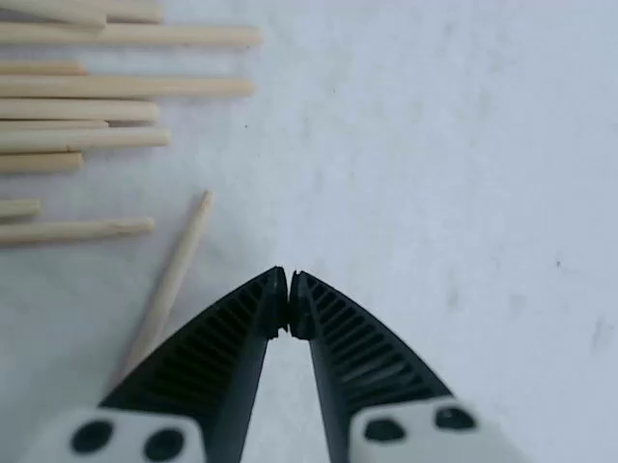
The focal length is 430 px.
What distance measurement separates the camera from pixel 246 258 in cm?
15.6

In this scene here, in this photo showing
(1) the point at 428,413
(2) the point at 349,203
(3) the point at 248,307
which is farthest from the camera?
(2) the point at 349,203

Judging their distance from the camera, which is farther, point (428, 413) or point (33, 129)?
point (33, 129)

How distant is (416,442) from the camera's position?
0.239 feet

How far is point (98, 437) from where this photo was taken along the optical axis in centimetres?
7.4

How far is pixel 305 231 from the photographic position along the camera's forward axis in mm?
165

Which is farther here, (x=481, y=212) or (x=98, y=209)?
(x=481, y=212)

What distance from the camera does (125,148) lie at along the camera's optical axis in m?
0.142

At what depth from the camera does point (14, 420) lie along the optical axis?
5.10 inches

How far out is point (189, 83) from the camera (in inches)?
5.74

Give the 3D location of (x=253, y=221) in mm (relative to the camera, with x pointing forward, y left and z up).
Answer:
(157, 23, 4)

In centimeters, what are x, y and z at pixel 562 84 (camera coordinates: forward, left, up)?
(21.5, -12.1, 7.3)

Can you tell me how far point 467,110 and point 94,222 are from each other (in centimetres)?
15.7

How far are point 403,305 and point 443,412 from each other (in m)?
0.099

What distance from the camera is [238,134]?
6.14 inches

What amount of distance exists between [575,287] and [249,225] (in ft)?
0.540

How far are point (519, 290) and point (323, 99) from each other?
12.4 cm
